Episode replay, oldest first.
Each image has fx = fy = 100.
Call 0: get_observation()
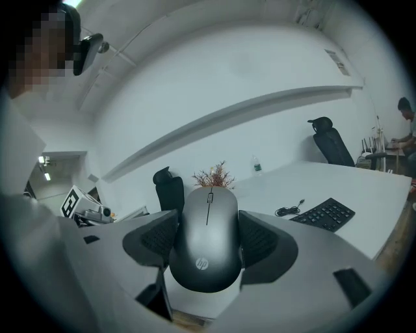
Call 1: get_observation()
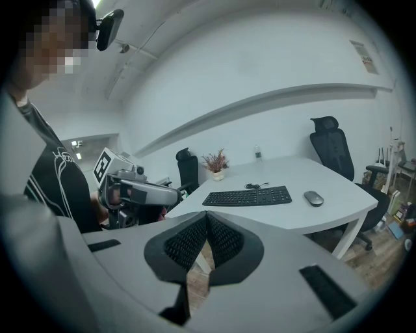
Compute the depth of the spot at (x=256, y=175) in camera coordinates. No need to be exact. 73 centimeters
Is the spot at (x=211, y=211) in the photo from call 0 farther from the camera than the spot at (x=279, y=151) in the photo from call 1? no
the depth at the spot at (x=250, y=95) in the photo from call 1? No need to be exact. 86 centimeters
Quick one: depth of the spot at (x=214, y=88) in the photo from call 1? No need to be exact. 100 centimeters
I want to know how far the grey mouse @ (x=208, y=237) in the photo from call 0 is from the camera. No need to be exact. 7 centimeters
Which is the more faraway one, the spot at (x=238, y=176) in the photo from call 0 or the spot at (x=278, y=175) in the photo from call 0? the spot at (x=238, y=176) in the photo from call 0
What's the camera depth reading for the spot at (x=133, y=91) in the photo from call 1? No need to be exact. 163 centimeters
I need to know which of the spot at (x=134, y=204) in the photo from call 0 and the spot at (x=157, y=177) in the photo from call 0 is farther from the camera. the spot at (x=134, y=204) in the photo from call 0
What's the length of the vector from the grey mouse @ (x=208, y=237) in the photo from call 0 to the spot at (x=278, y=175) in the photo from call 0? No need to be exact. 87 centimeters
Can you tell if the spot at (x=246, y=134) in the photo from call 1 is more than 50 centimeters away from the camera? yes
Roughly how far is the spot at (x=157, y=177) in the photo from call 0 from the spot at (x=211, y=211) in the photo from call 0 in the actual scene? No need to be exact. 121 centimeters
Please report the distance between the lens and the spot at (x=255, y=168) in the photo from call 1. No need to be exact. 93 centimeters
